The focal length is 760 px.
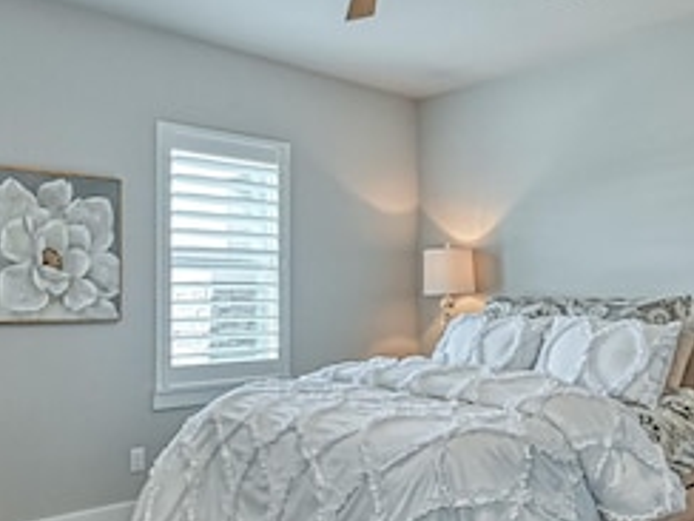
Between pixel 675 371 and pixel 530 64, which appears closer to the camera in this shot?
pixel 675 371

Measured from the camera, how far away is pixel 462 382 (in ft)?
9.92

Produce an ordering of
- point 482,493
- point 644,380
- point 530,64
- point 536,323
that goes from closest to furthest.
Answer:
point 482,493 → point 644,380 → point 536,323 → point 530,64

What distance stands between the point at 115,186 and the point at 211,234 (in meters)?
0.65

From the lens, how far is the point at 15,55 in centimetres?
378

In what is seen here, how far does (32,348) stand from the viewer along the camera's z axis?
379 cm

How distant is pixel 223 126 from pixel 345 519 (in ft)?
9.12

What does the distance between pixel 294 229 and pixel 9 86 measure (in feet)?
6.05

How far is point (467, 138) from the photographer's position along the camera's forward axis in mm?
5367

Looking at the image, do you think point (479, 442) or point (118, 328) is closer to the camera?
point (479, 442)

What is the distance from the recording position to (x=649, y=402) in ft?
10.7

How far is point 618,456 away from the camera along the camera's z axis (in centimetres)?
259

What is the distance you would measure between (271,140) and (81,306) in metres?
1.58

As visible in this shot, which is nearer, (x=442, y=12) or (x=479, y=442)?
(x=479, y=442)

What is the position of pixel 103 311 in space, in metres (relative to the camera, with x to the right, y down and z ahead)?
(-1.27, 0.27, 4.01)

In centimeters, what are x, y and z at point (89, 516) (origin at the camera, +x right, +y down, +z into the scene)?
(-133, 133, 393)

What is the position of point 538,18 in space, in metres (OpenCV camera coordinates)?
(1.03, -1.29, 4.10)

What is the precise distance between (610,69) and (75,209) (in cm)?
315

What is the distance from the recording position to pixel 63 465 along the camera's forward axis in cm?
386

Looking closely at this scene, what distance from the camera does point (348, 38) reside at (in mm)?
4402

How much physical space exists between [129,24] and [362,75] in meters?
1.59

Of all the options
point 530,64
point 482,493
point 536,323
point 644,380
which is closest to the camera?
point 482,493

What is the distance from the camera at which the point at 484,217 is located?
5236mm
